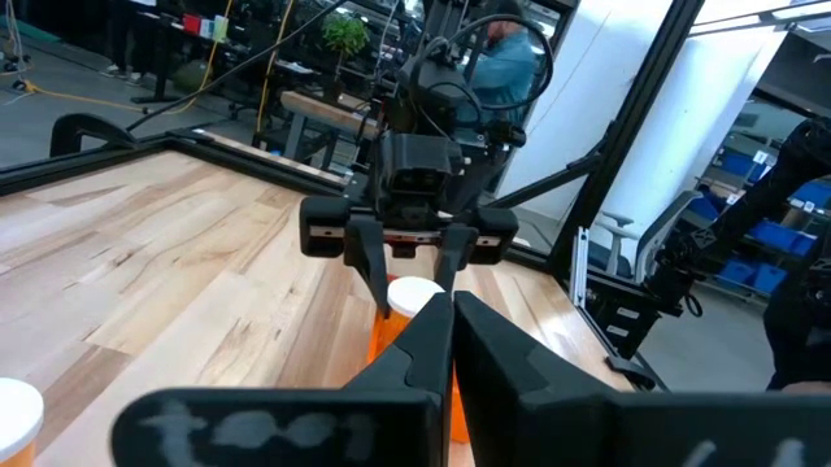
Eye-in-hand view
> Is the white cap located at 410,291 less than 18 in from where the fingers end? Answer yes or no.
Yes
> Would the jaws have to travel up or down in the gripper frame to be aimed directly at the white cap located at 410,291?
Down
